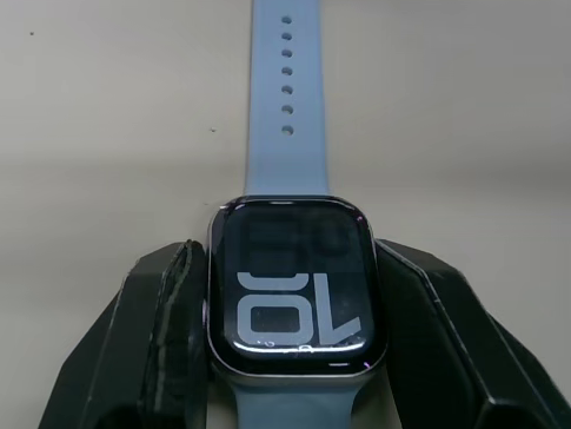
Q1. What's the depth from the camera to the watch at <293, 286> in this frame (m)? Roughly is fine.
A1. 0.09 meters.

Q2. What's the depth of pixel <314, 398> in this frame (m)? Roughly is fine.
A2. 0.08 meters.

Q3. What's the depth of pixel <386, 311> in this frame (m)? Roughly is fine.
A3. 0.09 meters.

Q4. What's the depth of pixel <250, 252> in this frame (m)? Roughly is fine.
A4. 0.09 meters.

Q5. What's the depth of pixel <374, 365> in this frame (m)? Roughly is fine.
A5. 0.08 meters.

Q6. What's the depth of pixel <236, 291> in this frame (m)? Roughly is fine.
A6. 0.09 meters.

